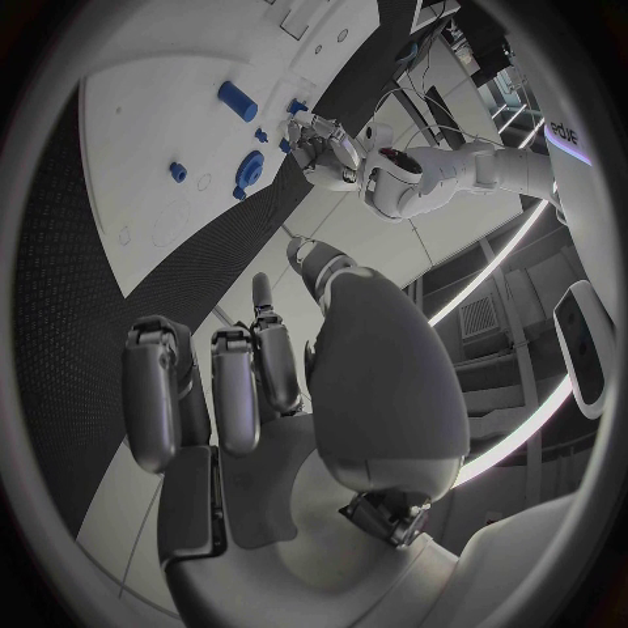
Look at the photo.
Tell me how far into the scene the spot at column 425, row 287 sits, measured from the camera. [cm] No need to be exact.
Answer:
About 249 centimeters.
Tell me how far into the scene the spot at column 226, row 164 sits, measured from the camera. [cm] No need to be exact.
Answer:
About 21 centimeters.
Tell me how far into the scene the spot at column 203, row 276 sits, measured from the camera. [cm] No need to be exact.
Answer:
About 45 centimeters.
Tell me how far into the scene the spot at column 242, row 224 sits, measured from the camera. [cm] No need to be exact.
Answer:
About 47 centimeters.
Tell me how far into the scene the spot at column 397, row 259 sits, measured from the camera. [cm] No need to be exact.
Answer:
About 139 centimeters.
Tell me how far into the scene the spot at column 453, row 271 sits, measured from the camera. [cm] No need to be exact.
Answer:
About 232 centimeters.
